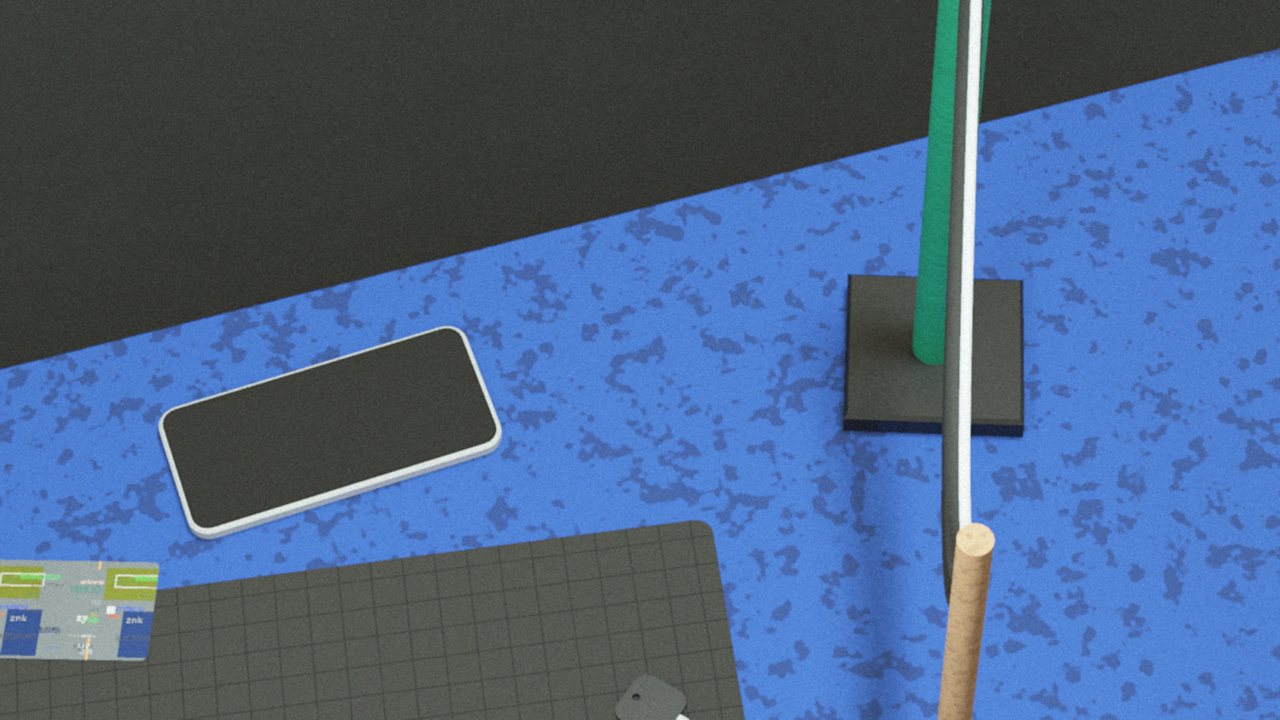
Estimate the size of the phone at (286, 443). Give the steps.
True size ≈ 16.0 cm
Edges: (175, 478), (483, 383)
Apparent size = √((483 − 175)² + (478 − 383)²) = 322 px
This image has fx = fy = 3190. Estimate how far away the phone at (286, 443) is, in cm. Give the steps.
Distance from the camera = focal length × true size ÷ apparent size = 3190 × 16.0 ÷ 322 = 158.5 cm
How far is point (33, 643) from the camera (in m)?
1.53
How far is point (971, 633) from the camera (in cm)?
116.3
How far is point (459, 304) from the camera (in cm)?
163.5
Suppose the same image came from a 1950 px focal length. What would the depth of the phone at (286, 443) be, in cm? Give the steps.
Distance from the camera = focal length × true size ÷ apparent size = 1950 × 16.0 ÷ 322 = 96.9 cm
